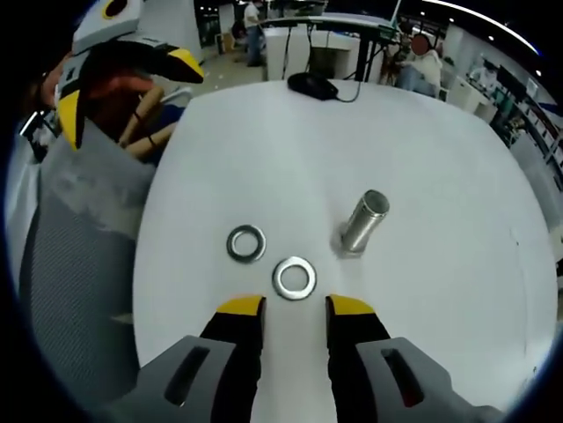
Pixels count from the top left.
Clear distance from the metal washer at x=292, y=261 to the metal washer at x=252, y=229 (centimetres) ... 1.7
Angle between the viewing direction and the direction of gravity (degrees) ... 31
